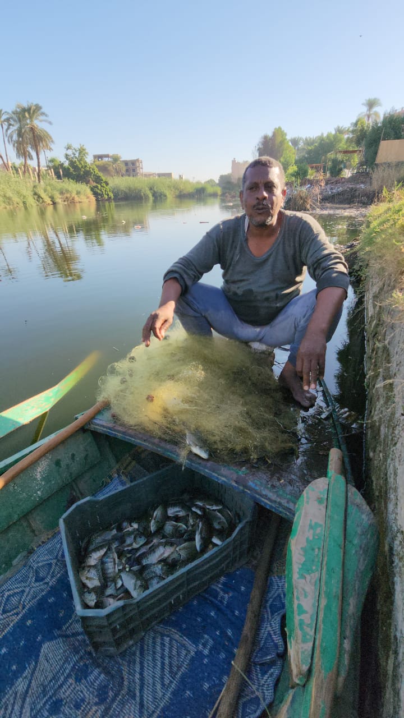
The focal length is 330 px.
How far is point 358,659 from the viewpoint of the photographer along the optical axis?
1.22 metres

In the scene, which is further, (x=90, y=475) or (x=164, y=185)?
(x=164, y=185)

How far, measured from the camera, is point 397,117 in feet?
91.5

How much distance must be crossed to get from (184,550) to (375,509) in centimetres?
121

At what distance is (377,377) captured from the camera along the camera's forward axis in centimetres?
288

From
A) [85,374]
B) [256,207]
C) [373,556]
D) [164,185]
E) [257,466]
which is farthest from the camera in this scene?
[164,185]

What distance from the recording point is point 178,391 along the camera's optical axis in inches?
102

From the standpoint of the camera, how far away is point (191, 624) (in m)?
1.99

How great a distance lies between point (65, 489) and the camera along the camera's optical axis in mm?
2816

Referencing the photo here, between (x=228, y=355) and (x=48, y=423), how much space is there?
110 inches

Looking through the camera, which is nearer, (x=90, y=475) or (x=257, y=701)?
(x=257, y=701)

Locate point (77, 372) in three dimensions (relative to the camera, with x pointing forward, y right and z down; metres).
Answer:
(5.52, -2.11, 0.22)

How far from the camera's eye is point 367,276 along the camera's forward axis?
503cm

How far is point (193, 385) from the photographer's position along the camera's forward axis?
2680mm

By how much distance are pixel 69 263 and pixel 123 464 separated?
11.9m

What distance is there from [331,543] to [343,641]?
302 millimetres

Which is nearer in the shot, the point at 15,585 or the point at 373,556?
the point at 373,556

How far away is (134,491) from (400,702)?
180cm

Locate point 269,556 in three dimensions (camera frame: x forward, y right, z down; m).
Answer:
(2.22, 0.45, 1.34)

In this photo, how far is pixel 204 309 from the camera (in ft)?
10.8

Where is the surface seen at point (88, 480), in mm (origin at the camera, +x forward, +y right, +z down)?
(2963, -1029, 1101)

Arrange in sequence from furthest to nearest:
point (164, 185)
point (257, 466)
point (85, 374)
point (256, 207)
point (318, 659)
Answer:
1. point (164, 185)
2. point (85, 374)
3. point (256, 207)
4. point (257, 466)
5. point (318, 659)

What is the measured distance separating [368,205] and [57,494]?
31091mm
